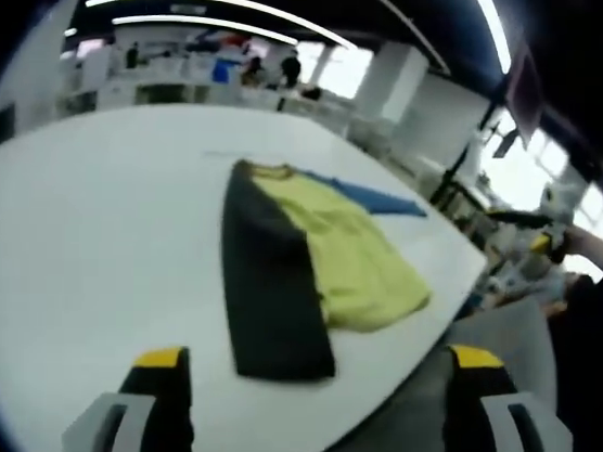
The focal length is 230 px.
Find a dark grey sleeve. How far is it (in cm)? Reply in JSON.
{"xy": [274, 292], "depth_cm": 24.7}
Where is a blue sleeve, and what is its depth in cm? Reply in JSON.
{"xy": [377, 197], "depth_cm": 60.4}
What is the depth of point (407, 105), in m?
3.78
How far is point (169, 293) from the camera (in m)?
0.21
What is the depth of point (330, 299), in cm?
27.4
